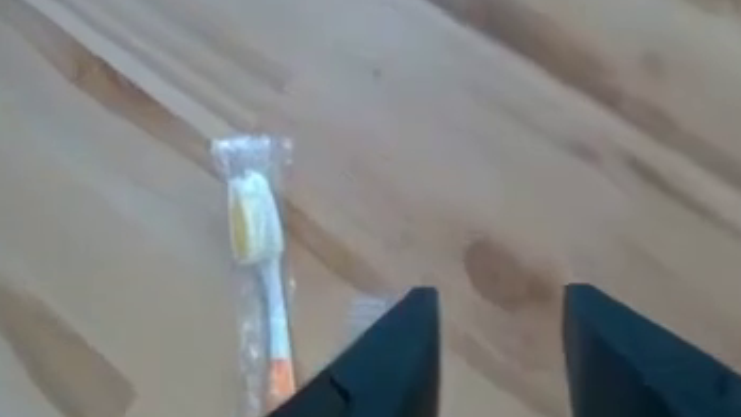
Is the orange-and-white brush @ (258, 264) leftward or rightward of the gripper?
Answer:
left
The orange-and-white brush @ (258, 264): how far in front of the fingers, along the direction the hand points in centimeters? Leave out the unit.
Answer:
13.5
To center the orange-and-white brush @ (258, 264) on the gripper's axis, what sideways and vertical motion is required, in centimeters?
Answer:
left by 8.0, down by 5.9
